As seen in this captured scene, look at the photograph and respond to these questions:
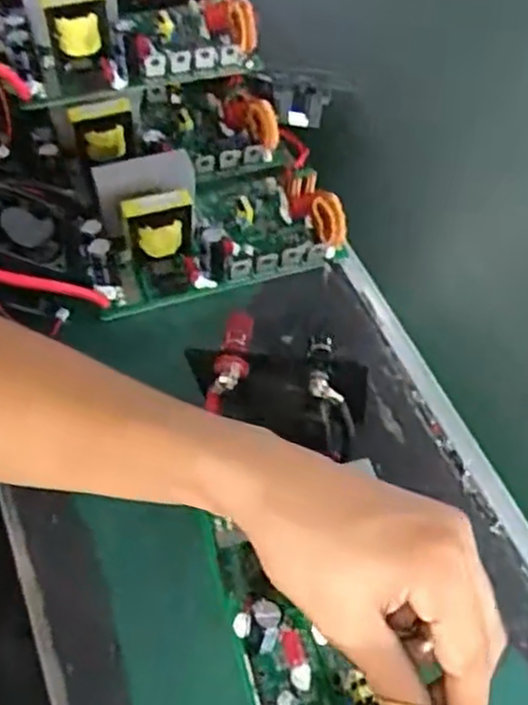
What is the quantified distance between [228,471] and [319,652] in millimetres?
140

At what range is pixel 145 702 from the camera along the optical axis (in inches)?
14.69

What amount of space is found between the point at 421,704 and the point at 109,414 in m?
0.18

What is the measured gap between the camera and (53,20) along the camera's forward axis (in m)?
0.54

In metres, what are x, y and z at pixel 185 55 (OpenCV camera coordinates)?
(-0.060, -0.226, 0.556)

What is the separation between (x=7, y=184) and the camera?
0.50m

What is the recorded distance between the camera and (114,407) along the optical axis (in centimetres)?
32.6

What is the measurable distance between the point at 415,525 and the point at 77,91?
1.456ft

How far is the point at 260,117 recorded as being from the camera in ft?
1.94

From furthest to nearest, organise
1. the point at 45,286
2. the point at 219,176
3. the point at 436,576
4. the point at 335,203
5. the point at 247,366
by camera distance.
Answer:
the point at 219,176 > the point at 335,203 > the point at 45,286 > the point at 247,366 > the point at 436,576

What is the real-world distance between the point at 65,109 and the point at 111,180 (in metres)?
0.09

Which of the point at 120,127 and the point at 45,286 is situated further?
the point at 120,127

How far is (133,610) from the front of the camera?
398 mm

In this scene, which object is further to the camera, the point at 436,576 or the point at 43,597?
the point at 43,597

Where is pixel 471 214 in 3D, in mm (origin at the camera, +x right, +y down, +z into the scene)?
(506, -337, 1781)

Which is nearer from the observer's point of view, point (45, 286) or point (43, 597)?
point (43, 597)

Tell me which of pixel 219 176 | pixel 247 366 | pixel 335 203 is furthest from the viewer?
pixel 219 176

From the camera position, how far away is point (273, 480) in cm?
29.8

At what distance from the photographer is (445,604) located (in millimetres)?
267

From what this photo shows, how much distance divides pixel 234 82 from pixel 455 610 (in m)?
0.48

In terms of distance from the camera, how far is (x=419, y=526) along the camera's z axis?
0.28m

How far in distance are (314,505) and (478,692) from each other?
0.09m

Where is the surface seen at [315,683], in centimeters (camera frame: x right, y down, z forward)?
(2.7, 17.2, 37.5)
